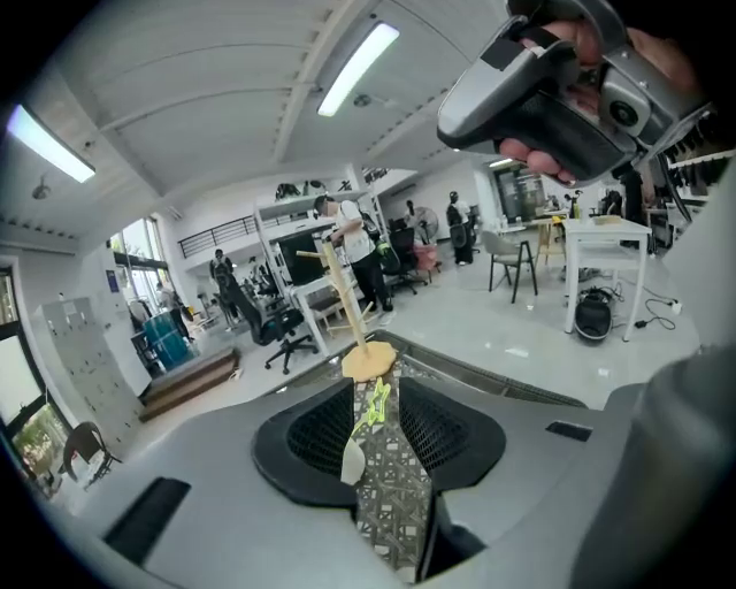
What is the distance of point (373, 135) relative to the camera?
238.9 centimetres

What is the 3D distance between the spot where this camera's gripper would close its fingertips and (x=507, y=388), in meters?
0.328

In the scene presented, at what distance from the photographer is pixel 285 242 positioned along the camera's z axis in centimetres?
147.9

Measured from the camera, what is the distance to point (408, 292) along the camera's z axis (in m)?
2.700

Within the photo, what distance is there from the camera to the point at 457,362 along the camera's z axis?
0.371 m

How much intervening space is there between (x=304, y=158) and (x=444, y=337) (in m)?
3.378

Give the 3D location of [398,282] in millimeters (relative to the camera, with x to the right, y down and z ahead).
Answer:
(471, -199, 3035)

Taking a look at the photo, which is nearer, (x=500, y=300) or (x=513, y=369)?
(x=513, y=369)

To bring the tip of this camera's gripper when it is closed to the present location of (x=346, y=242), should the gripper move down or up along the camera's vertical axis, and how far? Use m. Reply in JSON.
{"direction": "up", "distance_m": 0.605}

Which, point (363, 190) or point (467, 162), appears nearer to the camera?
point (363, 190)

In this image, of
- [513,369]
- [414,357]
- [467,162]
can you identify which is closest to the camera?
[414,357]

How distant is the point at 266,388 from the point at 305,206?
2.419 metres

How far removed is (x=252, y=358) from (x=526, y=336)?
2997 mm

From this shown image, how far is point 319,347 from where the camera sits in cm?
183.4

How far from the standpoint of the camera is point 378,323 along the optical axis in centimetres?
201.2

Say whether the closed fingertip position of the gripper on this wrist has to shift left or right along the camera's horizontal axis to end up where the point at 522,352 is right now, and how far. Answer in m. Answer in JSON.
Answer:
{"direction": "right", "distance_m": 1.041}

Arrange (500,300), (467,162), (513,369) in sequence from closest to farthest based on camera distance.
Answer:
(513,369) < (500,300) < (467,162)

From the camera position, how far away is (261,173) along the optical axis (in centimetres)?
210.4

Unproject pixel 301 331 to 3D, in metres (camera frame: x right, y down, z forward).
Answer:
(-0.943, 0.517, 2.213)

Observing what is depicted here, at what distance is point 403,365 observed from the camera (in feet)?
1.410

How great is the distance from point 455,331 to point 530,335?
2.056 feet

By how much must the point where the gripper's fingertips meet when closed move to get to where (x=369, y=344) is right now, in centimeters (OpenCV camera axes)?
(-1.4, 10.2, 40.4)

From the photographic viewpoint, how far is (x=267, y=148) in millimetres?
1850

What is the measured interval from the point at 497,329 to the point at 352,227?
1664mm

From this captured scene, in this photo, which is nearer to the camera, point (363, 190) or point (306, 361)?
point (306, 361)

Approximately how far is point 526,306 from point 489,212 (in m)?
4.766

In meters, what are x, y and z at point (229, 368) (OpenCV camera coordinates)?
(-1.749, 0.924, 1.678)
